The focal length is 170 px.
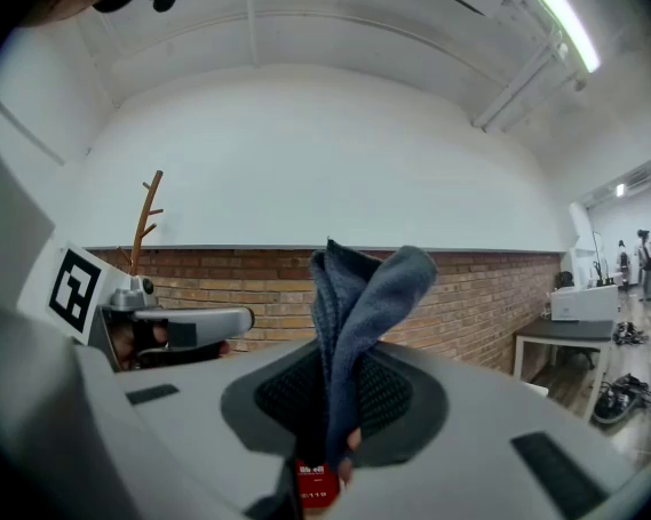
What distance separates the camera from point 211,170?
76.6 cm

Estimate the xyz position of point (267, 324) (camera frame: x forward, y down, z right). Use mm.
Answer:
(797, 310, -283)

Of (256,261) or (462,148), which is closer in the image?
(256,261)

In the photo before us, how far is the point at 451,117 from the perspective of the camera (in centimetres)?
109.4

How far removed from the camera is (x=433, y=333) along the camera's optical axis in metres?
0.862

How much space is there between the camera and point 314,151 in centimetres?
83.5

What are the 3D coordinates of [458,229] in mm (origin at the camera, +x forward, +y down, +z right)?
(841, -176, 770)

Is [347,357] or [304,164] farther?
[304,164]

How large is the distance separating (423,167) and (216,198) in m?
1.182

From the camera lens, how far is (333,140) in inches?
33.94

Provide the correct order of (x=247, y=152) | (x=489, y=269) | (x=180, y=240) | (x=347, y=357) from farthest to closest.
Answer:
(x=489, y=269), (x=247, y=152), (x=180, y=240), (x=347, y=357)

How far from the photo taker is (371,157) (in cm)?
86.4

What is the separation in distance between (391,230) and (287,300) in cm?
60.7

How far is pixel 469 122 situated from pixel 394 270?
88.79 inches

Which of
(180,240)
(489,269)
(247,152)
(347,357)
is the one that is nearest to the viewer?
(347,357)

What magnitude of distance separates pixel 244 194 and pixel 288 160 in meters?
0.288

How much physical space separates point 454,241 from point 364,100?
46.74 inches

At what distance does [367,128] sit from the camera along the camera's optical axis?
0.911m

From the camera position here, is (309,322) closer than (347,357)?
No

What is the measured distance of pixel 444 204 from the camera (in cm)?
86.2

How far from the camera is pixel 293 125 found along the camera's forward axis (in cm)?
86.3

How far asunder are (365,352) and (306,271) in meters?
0.783

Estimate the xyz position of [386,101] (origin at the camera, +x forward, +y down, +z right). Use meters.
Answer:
(1.005, -1.242, 0.459)
